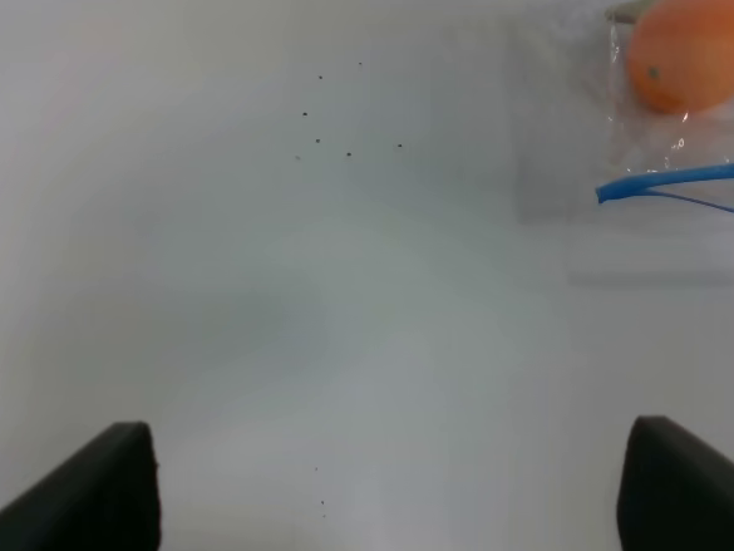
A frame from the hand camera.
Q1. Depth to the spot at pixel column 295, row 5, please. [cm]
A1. It's about 59.7 cm away.

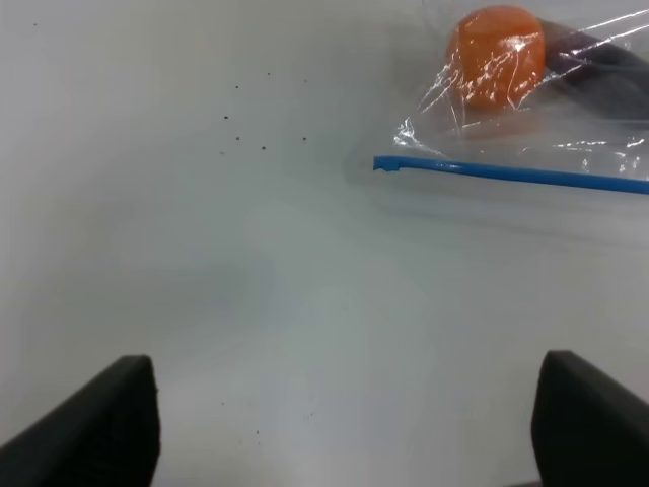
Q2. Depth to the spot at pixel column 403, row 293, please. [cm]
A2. It's about 42.5 cm away.

